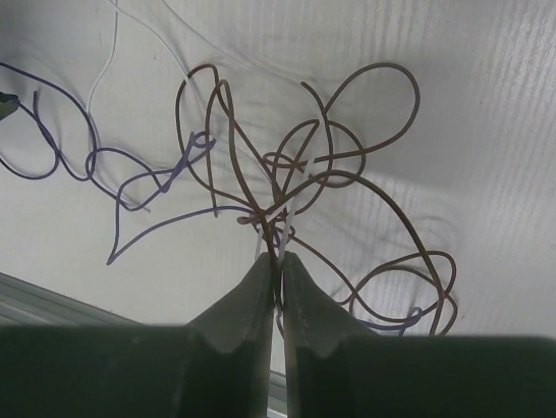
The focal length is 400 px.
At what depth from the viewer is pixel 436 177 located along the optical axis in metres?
0.176

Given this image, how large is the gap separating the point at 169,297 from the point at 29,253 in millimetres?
131

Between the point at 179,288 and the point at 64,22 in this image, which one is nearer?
the point at 64,22

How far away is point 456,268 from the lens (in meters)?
0.190

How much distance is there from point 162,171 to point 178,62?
0.063 metres

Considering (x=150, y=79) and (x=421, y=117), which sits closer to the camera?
(x=421, y=117)

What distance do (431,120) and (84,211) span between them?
0.224 m

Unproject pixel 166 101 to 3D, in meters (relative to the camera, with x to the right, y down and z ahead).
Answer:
(-0.058, -0.056, 0.209)

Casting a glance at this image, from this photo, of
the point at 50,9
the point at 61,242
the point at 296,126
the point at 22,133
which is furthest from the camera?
the point at 61,242

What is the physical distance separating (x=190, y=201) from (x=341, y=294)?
3.98 inches

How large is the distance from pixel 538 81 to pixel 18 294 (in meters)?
0.400

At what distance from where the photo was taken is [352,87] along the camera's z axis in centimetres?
17.3

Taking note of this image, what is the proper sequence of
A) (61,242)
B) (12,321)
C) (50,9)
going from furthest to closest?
(12,321)
(61,242)
(50,9)

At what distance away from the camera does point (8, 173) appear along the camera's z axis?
0.280 m

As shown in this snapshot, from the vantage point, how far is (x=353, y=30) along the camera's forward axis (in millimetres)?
164

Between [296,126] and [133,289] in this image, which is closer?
[296,126]

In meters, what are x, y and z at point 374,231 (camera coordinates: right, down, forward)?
(0.048, 0.011, 0.197)

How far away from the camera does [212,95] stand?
0.198 m

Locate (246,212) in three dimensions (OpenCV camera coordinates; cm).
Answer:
(-1.7, 0.2, 22.1)

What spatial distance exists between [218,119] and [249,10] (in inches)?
2.09

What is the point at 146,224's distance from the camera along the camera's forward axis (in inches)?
9.95

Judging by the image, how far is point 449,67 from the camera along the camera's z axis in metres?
0.157

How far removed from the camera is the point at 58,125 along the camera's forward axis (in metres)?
0.244
